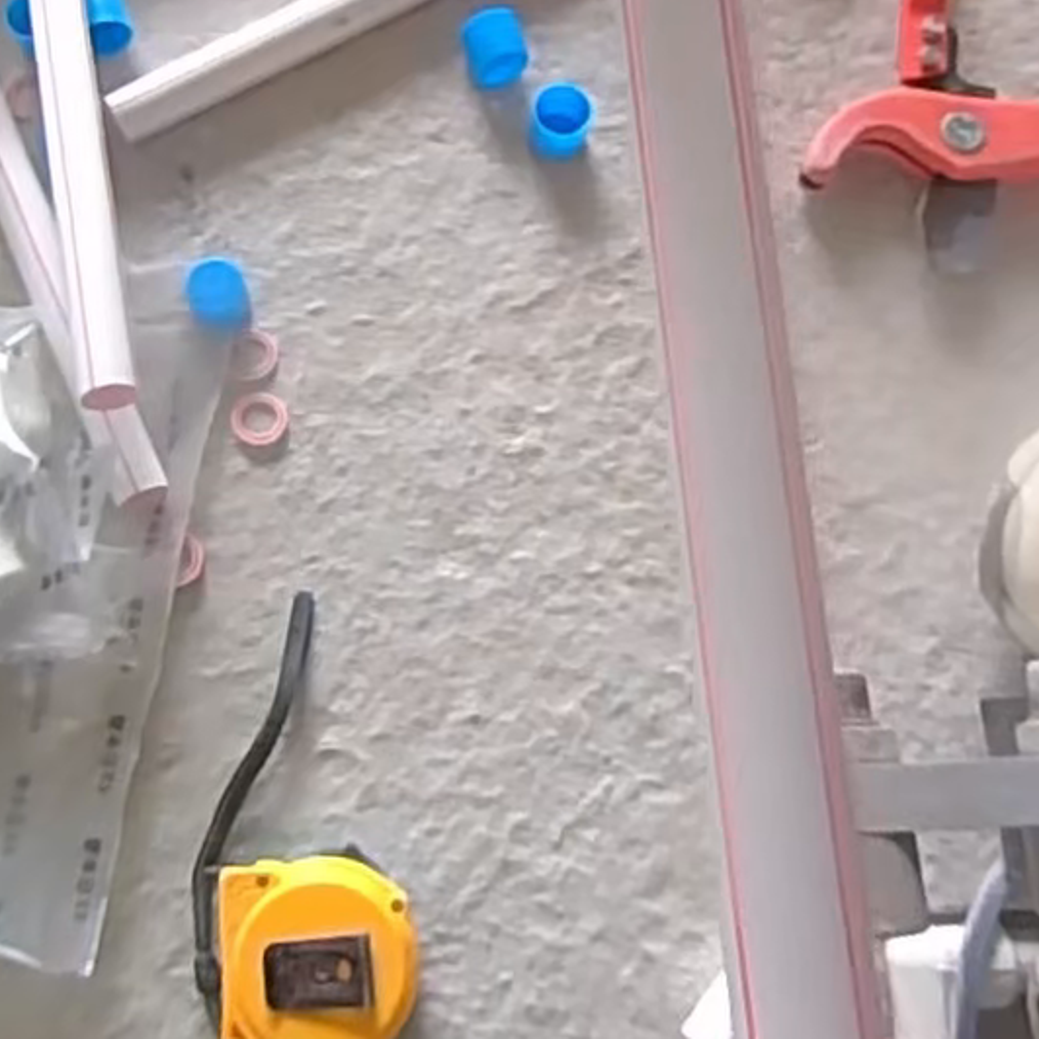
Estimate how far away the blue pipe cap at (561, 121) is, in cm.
51.4
